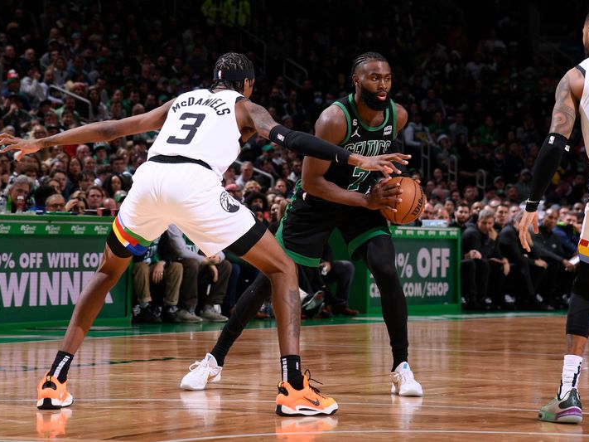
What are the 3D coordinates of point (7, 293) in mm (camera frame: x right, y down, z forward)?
(-3064, 777, 11293)

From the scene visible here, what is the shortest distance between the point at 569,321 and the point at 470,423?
809 millimetres

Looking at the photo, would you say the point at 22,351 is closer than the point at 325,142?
No

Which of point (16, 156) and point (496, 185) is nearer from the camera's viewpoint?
point (16, 156)

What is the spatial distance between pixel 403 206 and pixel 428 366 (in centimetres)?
201

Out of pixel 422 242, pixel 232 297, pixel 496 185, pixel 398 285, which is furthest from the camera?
pixel 496 185

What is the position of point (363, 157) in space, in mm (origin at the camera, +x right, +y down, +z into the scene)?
(334, -310, 5144)

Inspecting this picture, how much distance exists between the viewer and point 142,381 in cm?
679

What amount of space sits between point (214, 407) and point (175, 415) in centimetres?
34

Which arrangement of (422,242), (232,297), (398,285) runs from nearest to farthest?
(398,285)
(232,297)
(422,242)

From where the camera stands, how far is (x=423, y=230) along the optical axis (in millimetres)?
15927

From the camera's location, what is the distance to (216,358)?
6641mm

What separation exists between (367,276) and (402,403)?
9149mm

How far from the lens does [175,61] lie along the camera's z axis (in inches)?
798

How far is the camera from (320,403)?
17.6ft

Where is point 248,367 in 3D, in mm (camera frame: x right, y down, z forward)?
(-338, 1070, 7727)

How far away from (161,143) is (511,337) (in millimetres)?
6337

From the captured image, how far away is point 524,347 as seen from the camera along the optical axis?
983cm

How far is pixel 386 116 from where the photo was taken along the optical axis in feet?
21.6

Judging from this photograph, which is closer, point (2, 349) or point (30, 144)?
point (30, 144)

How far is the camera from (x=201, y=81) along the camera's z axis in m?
20.5

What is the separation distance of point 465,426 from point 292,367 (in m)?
0.93

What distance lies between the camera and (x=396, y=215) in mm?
6374
